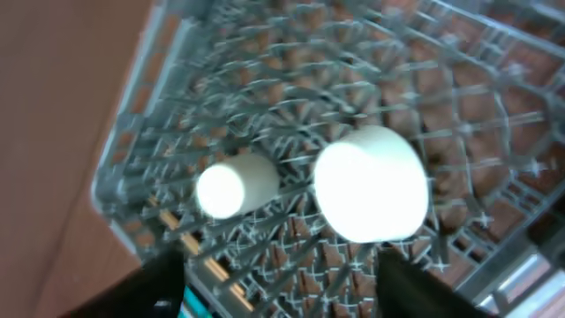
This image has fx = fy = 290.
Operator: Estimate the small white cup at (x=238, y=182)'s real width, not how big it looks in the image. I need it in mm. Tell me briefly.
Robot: 62 mm
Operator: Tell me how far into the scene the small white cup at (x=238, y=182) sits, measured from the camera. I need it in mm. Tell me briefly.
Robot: I'd say 306 mm.
